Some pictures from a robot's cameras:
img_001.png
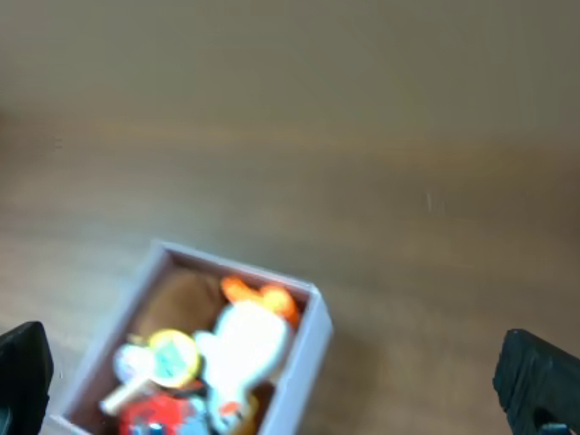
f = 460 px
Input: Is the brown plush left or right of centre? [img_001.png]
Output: left
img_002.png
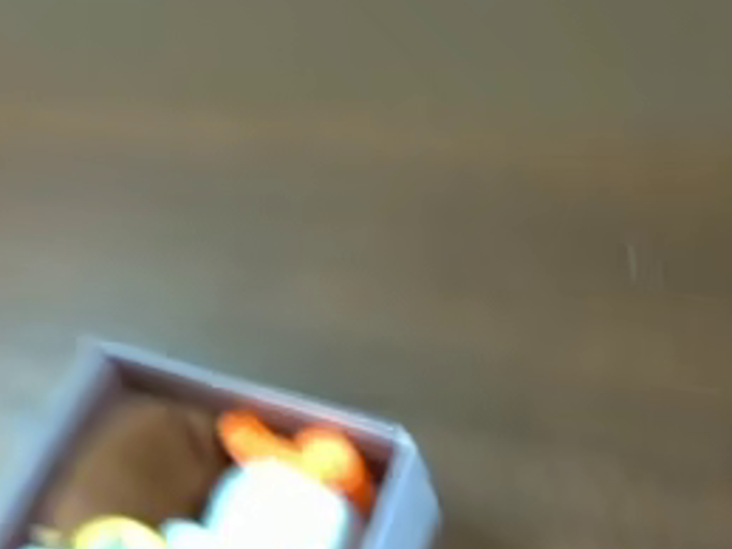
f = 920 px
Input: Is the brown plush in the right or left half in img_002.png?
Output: left
